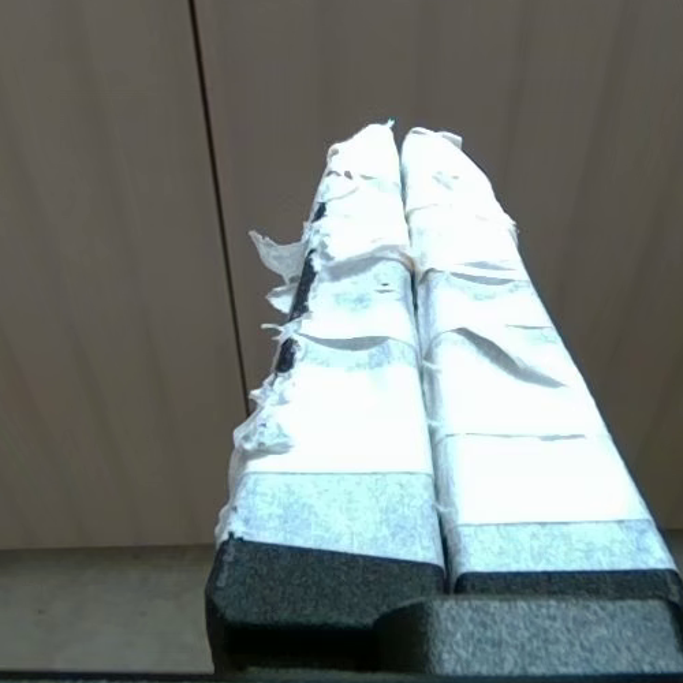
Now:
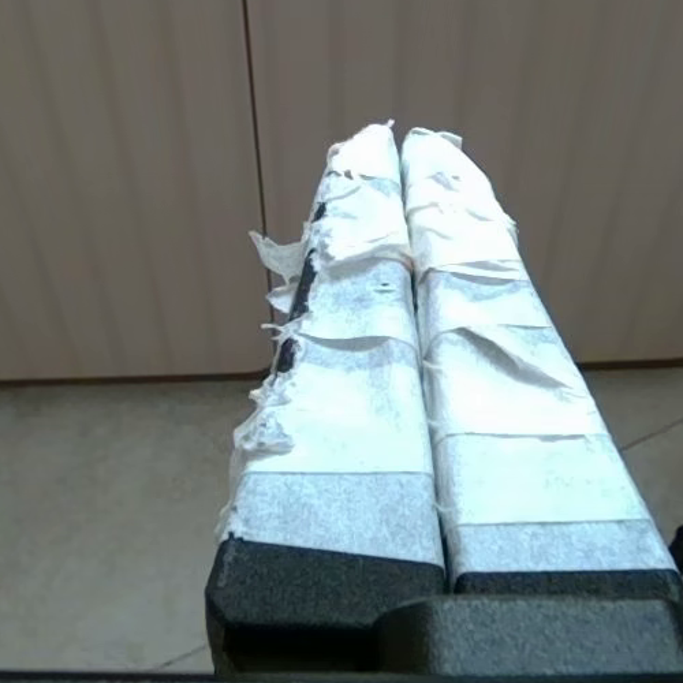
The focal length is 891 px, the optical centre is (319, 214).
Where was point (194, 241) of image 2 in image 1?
[164, 419]
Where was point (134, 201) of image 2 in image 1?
[89, 381]
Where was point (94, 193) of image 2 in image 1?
[41, 372]
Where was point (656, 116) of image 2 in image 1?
out of view
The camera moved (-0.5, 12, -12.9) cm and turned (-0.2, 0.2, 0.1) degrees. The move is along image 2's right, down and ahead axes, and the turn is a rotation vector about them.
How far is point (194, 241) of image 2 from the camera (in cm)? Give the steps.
In image 1: (164, 419)
Lens distortion: small
Without the rotation = (164, 419) rotated by (0.2, -0.2, -0.1) degrees = (161, 416)
Parallax in y = 416 - 241 = 175 px
Pixels from centre = 416 - 214 = 202 px
Depth = (focal length × move down - pixels from centre × move ahead) / parallax = (891 × 12 - 202 × (-12.9)) / 175 = (10692 - (-2605.8)) / 175 = 13297.8 / 175 = 76.0 cm
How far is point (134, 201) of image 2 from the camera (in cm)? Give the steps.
In image 1: (89, 381)
Lens distortion: small
Without the rotation = (89, 381) rotated by (0.2, -0.2, -0.1) degrees = (86, 378)
Parallax in y = 378 - 201 = 177 px
Pixels from centre = 378 - 214 = 164 px
Depth = (focal length × move down - pixels from centre × move ahead) / parallax = (891 × 12 - 164 × (-12.9)) / 177 = (10692 - (-2115.6)) / 177 = 12807.6 / 177 = 72.4 cm
